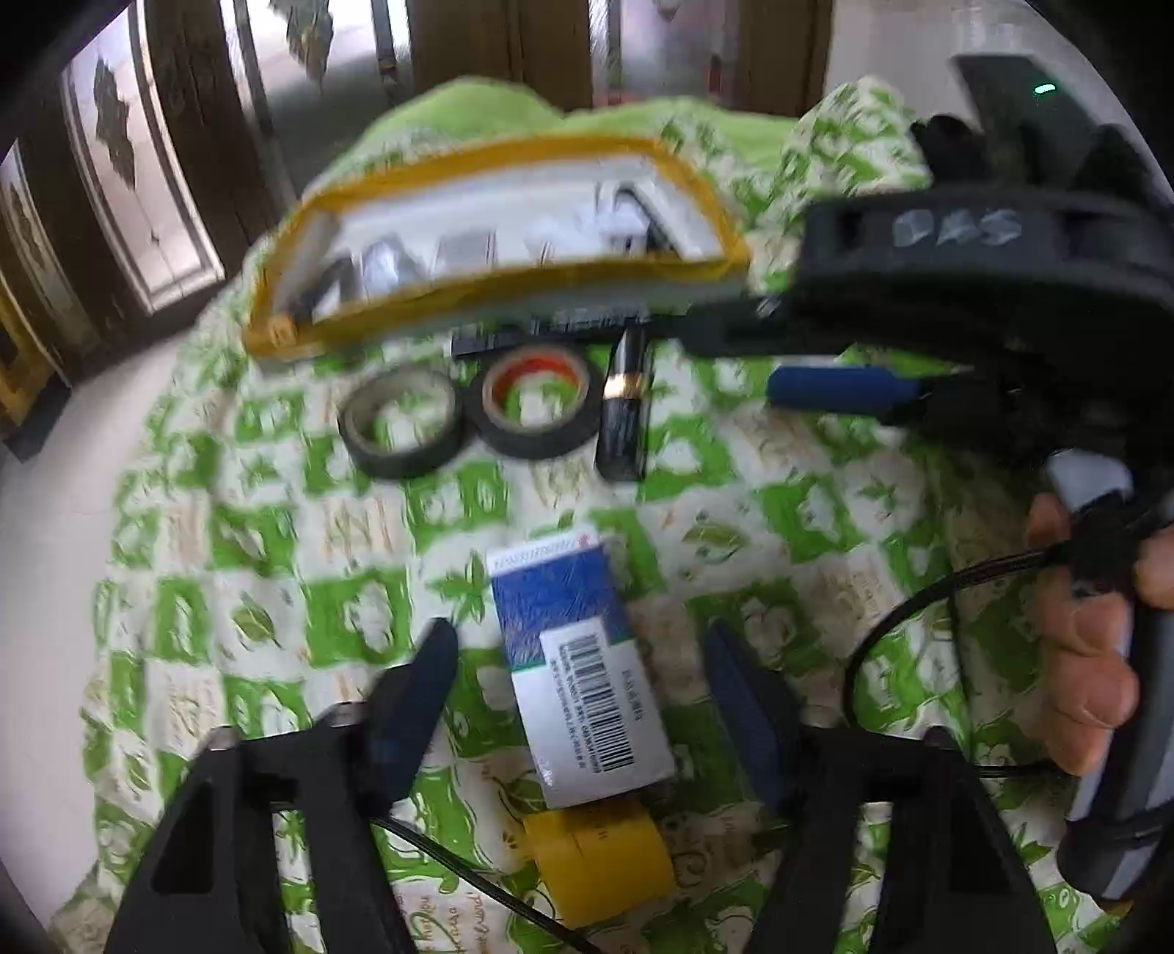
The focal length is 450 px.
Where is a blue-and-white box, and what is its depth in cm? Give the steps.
Position in the image: (580, 668)
Edges: (513, 686), (639, 649)
Apparent span = √((639 - 513)² + (686 - 649)²) = 131 px
Actual span ≈ 3.4 cm
Depth = focal length · actual span / apparent span = 450 · 3.4 / 131 = 11.7 cm
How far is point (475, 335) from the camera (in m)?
0.209
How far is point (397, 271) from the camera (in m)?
0.202
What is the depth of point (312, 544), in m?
0.160
